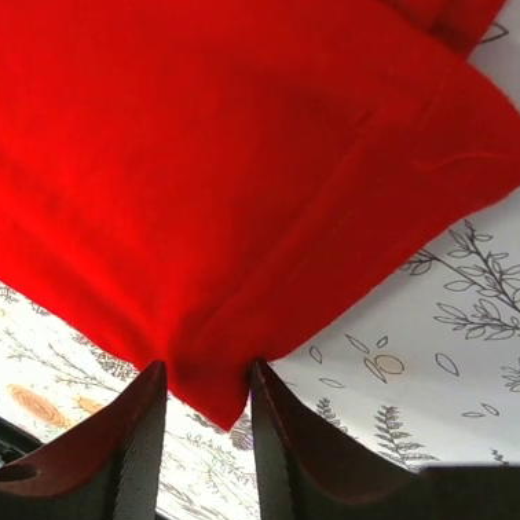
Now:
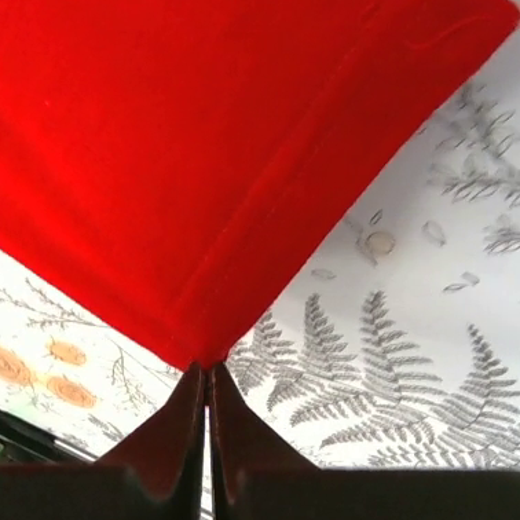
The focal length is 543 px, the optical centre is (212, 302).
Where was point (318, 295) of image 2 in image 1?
[328, 400]
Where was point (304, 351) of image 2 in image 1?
hidden
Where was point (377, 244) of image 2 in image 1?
[385, 365]
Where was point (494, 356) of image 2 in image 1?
out of view
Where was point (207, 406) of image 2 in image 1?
on the gripper
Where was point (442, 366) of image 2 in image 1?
hidden
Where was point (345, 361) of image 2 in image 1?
hidden
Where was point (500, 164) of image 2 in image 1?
[514, 312]
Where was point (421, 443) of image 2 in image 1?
out of view
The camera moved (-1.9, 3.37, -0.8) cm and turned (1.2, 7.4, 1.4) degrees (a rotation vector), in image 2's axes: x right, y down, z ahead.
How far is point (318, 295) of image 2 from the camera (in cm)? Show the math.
Match in image 1: (328, 400)
Lens distortion: small
Corrected for the turn = (328, 400) rotated by (-1.2, -7.4, -1.4) degrees = (259, 408)
Shift in y = 408 - 295 = 113 px
Pixels from centre = 408 - 302 = 106 px
Depth = (focal length · move down - pixels from centre · move ahead) / shift = (543 · 3.37 - 106 · (-0.8)) / 113 = (1829.91 - (-84.8)) / 113 = 1914.71 / 113 = 16.9 cm
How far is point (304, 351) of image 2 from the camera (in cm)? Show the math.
Match in image 1: hidden, so can't triangulate
Estimated depth ≈ 19.3 cm
